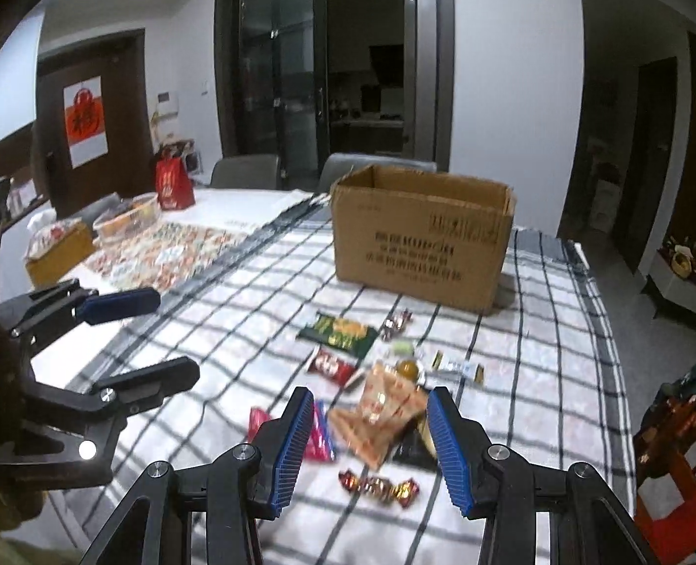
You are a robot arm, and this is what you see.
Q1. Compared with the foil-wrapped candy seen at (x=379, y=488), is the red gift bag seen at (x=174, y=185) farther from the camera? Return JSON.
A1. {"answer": true}

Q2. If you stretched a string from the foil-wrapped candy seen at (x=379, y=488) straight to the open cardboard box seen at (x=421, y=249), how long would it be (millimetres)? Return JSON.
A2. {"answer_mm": 276}

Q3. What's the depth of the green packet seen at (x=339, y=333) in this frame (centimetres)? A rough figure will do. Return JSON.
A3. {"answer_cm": 36}

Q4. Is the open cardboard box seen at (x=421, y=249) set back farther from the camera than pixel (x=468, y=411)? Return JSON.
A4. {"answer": true}

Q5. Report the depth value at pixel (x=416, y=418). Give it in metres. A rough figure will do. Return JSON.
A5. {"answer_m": 0.25}

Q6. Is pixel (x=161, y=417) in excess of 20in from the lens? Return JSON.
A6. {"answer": false}

